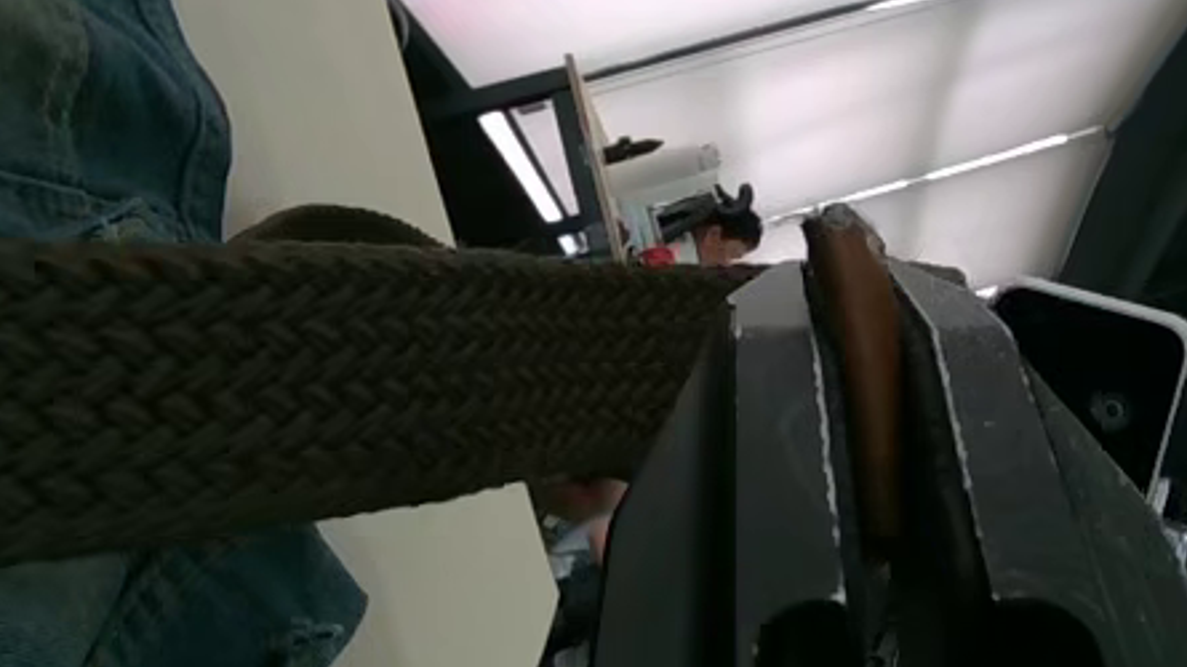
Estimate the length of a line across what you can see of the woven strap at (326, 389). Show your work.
Actual size ≈ 2.8 cm
Edges: (324, 245), (328, 515)
Size in the image = √((328 - 324)² + (515 - 245)²) = 270 px
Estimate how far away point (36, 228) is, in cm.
22.2
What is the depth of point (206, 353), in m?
0.102
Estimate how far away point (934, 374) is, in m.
0.075
